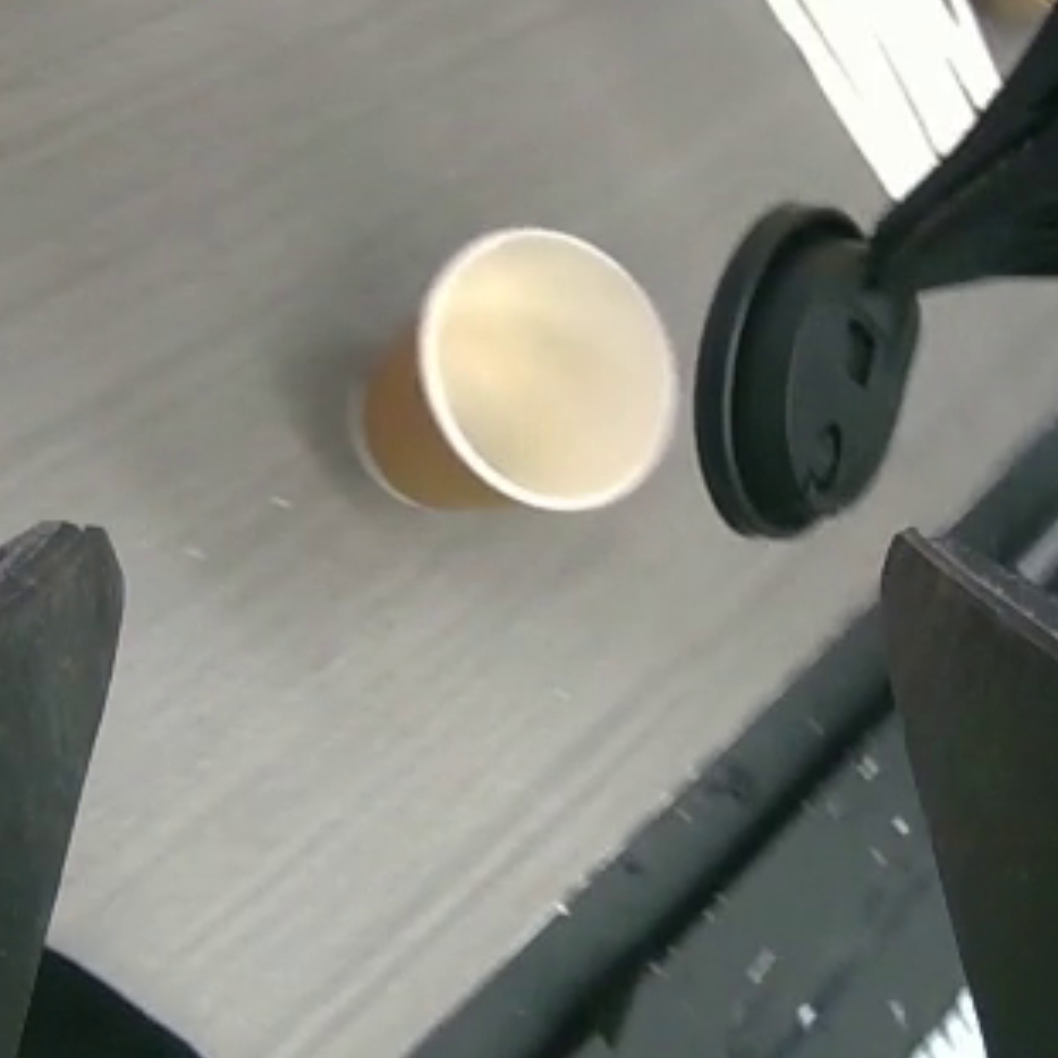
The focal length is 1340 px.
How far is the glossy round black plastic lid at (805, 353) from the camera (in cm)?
34.5
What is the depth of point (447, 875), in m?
0.452
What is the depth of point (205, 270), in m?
0.462
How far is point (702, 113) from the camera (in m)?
0.590
